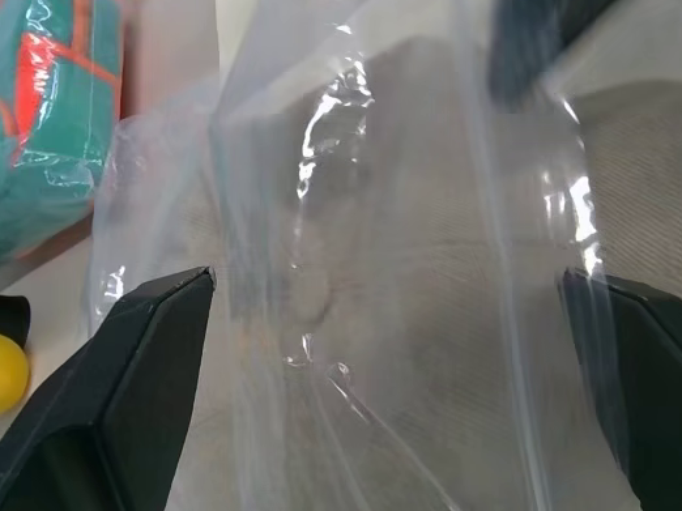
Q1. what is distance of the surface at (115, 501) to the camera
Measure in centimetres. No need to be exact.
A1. 6 centimetres.

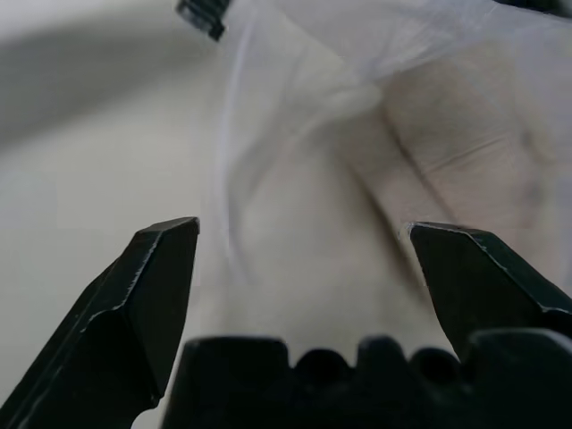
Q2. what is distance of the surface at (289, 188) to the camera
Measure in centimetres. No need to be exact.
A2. 19 centimetres.

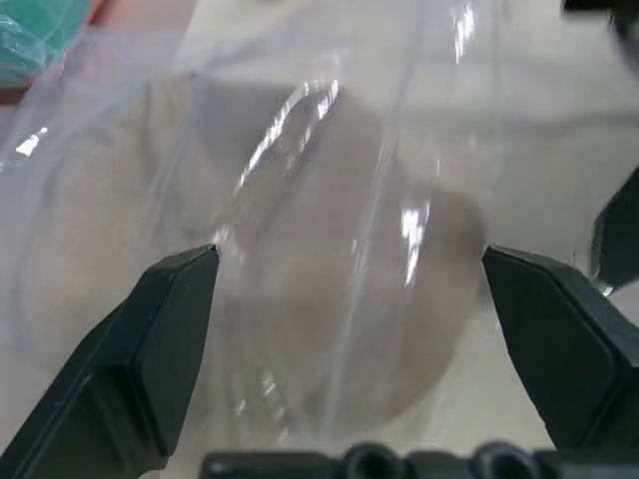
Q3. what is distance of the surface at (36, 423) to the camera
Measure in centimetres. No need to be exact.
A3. 5 centimetres.

